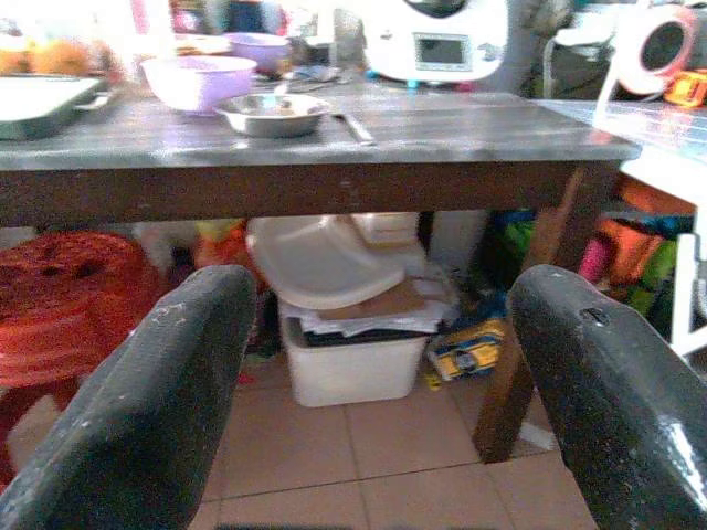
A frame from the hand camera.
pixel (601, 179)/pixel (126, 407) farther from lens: pixel (601, 179)
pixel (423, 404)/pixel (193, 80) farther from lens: pixel (423, 404)
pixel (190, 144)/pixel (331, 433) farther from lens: pixel (331, 433)
